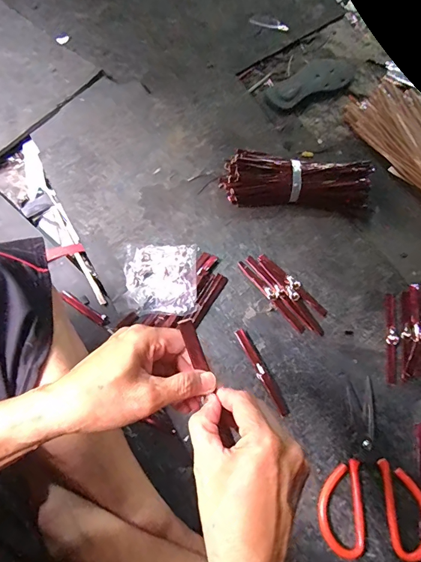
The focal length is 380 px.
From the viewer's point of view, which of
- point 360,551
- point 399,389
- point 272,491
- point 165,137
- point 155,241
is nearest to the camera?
point 272,491

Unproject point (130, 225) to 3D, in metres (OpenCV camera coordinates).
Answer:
(-0.138, -0.096, 0.653)

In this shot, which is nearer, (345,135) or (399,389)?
(399,389)

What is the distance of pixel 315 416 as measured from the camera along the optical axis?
535 mm

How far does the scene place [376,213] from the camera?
2.284ft

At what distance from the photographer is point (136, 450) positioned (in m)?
0.522

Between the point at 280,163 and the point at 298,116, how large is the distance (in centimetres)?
20.6

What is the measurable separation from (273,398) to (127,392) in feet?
1.016

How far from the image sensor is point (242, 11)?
92.9cm

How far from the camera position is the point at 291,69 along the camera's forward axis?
0.853m

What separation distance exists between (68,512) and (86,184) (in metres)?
0.504

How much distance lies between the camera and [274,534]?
0.251 m

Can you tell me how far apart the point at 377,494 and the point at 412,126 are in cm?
64.6

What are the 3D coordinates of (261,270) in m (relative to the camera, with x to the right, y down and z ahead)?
(0.084, -0.017, 0.617)

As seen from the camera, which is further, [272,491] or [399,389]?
[399,389]

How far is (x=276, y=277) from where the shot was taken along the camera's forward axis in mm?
612

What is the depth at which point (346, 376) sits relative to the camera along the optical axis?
21.84 inches

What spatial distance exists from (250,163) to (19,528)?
1.954 ft

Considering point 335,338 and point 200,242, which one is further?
point 200,242

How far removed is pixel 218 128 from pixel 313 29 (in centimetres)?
43.8

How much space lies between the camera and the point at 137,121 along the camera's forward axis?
726 millimetres

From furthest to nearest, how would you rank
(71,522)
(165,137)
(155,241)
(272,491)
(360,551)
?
(165,137), (155,241), (360,551), (71,522), (272,491)

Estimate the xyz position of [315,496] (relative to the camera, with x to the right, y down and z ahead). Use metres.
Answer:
(0.137, 0.281, 0.492)
